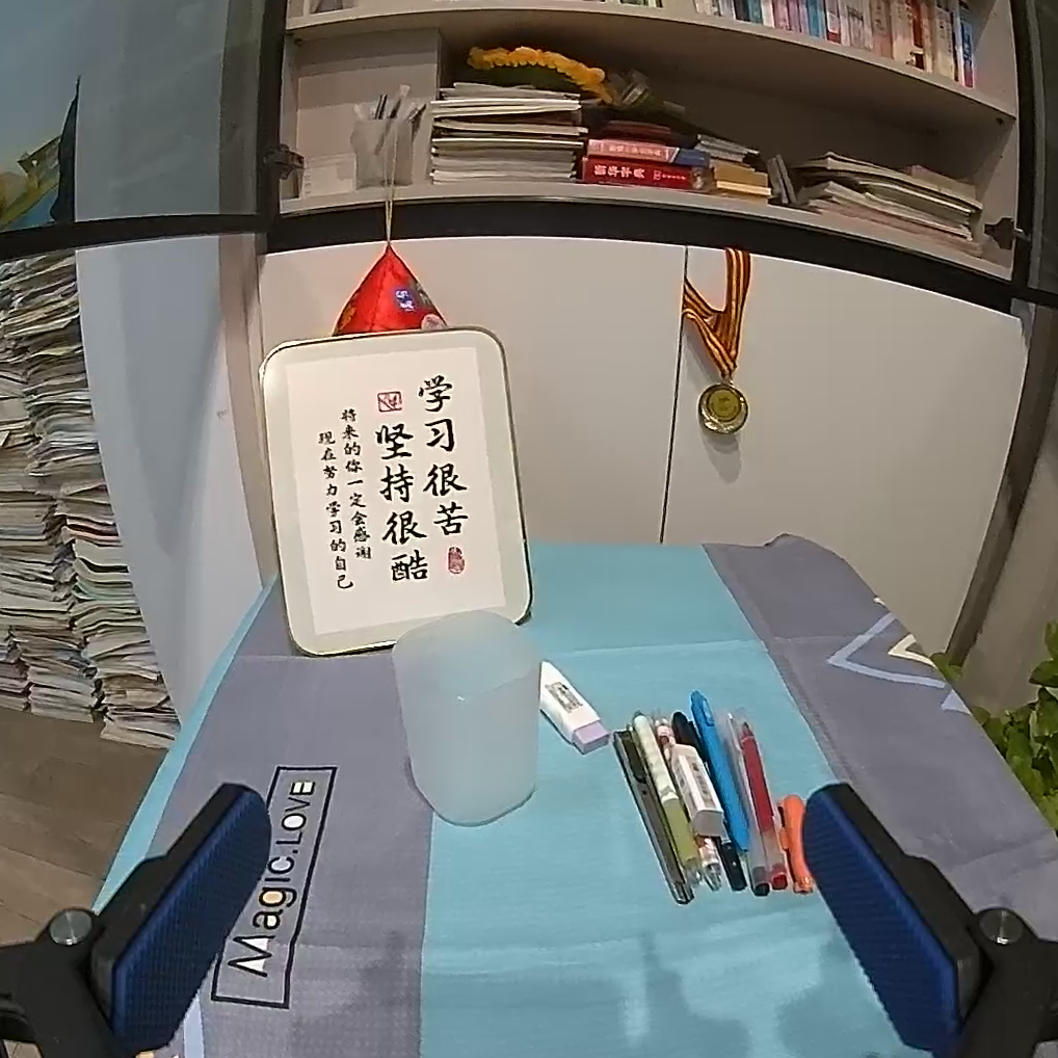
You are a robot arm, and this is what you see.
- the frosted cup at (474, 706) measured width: 7 cm
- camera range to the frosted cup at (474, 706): 29 cm
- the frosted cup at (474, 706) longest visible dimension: 11 cm
